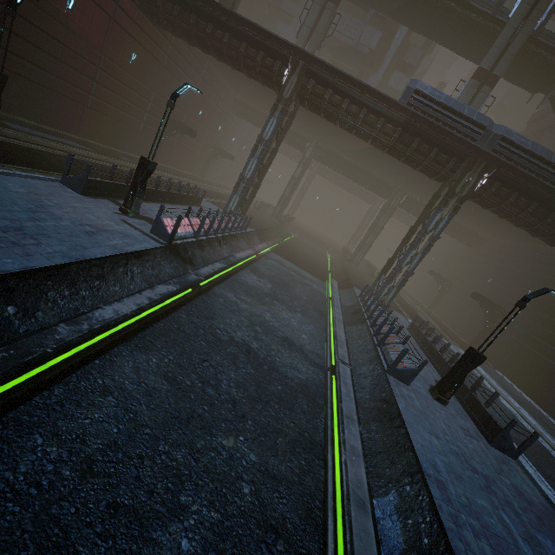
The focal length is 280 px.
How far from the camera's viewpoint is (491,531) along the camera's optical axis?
19.9 ft

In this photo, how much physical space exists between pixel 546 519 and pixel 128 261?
14.2m

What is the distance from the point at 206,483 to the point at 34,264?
5.84m

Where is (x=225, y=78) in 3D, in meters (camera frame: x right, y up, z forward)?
(-6.14, 23.67, 33.00)

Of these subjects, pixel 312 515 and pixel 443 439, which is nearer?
pixel 312 515

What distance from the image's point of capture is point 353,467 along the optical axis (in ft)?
20.2

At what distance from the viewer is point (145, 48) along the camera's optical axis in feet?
73.2

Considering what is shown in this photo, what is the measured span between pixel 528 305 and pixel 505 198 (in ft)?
43.3

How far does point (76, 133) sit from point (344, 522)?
91.4ft

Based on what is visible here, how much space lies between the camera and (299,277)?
22.2 m

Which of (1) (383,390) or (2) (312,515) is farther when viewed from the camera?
(1) (383,390)

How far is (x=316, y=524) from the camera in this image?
17.7 feet

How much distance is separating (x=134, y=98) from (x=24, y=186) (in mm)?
19644

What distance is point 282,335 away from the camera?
463 inches

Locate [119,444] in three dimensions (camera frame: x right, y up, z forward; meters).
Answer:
(-2.78, -2.93, 4.87)

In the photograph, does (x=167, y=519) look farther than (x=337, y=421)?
No

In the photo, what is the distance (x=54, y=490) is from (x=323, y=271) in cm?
2735

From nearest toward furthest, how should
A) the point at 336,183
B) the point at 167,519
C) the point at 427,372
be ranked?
the point at 167,519 < the point at 427,372 < the point at 336,183

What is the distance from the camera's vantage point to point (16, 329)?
5508 mm

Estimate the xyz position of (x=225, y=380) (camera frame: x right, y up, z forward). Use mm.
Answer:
(-1441, -2822, 7621)

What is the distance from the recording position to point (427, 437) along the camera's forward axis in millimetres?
8164

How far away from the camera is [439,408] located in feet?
34.3

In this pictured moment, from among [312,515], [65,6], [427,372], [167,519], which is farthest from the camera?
[65,6]
